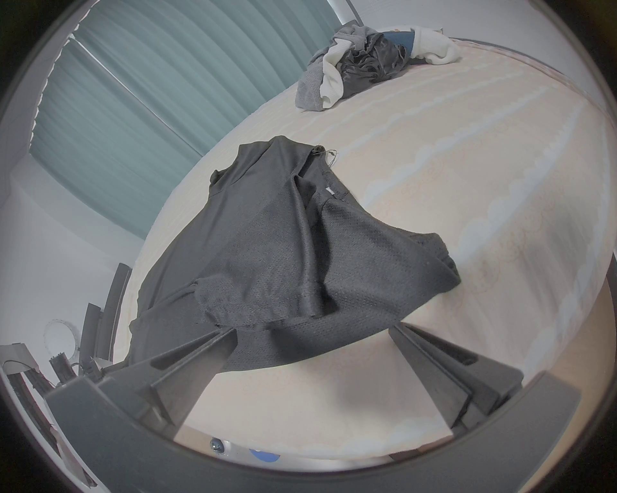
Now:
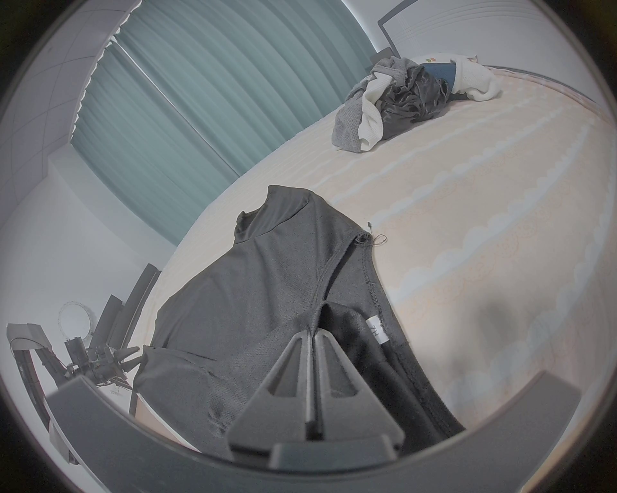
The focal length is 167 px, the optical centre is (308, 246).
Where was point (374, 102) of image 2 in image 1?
[334, 64]
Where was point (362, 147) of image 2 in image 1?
[324, 105]
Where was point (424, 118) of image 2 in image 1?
[383, 78]
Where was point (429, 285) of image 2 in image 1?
[388, 190]
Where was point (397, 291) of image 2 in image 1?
[361, 199]
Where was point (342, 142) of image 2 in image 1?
[305, 102]
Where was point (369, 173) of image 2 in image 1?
[331, 123]
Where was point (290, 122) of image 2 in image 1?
[252, 96]
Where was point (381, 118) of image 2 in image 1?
[341, 78]
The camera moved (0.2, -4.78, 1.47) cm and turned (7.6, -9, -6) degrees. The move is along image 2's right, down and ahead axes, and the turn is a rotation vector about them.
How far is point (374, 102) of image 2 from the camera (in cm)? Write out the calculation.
In image 1: (334, 64)
Lens distortion: too large to triangulate
Estimated depth ≈ 22.8 cm
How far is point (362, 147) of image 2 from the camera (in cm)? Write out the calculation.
In image 1: (324, 105)
Lens distortion: too large to triangulate
Estimated depth ≈ 26.8 cm
